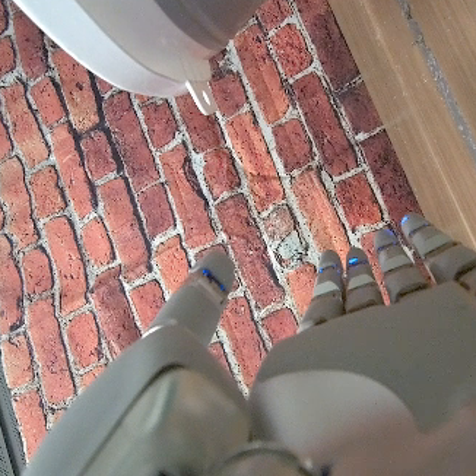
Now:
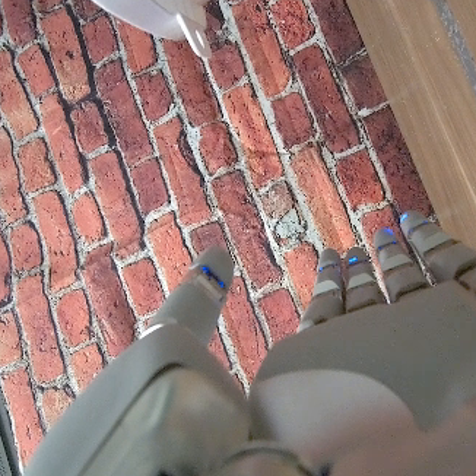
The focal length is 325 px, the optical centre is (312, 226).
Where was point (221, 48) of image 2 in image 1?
[223, 78]
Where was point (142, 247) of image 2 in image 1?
[149, 270]
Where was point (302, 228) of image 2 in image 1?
[304, 249]
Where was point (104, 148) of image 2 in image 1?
[112, 174]
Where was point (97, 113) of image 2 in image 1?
[105, 141]
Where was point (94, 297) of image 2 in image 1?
[103, 319]
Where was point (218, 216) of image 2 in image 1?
[222, 239]
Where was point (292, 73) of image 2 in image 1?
[292, 101]
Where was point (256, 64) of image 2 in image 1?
[257, 92]
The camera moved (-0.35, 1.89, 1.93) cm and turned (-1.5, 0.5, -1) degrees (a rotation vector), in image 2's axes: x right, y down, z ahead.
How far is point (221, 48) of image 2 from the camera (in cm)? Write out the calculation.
Match in image 1: (223, 78)
Lens distortion: small, but non-square pixels can throw off triangulation
Depth ≈ 58.8 cm
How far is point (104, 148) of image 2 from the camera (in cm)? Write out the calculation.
Match in image 1: (112, 174)
Lens distortion: small, but non-square pixels can throw off triangulation
Depth ≈ 59.7 cm
